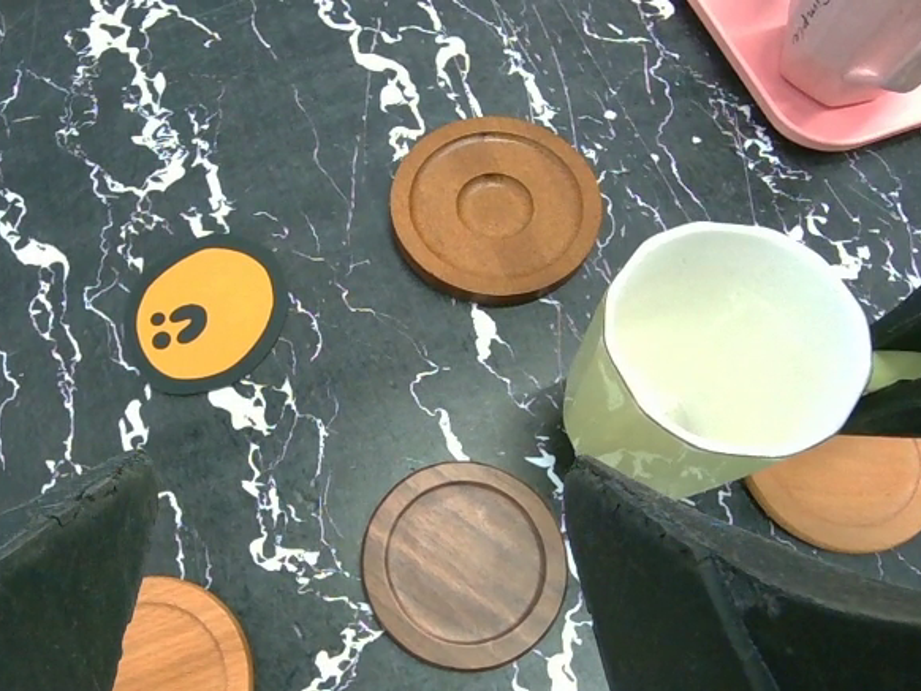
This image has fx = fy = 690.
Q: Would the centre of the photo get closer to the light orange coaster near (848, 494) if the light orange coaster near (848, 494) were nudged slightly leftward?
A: yes
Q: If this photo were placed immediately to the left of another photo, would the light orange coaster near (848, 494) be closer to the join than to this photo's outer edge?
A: yes
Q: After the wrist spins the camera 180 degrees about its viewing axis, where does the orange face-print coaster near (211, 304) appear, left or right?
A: right
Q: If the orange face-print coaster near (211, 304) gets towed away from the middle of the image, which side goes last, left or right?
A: right
